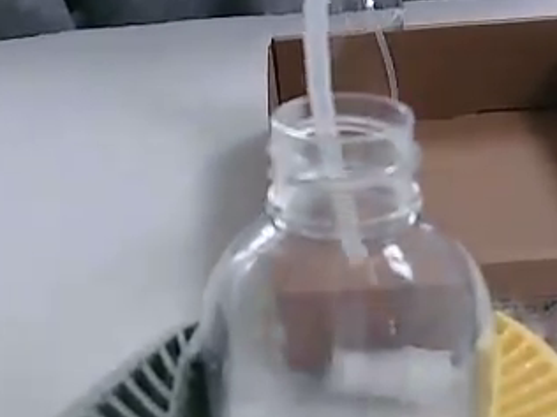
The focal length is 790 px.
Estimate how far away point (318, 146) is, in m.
0.10
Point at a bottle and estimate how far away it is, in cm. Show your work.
Position in the image: (339, 356)
Opposite edges: (203, 343), (482, 343)
Apparent span = 482 − 203 = 279 px
True span ≈ 3.9 cm
Distance = focal length × true span / apparent span = 790 × 3.9 / 279 = 11.0 cm
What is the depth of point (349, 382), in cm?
10.3
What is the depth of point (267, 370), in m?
0.11
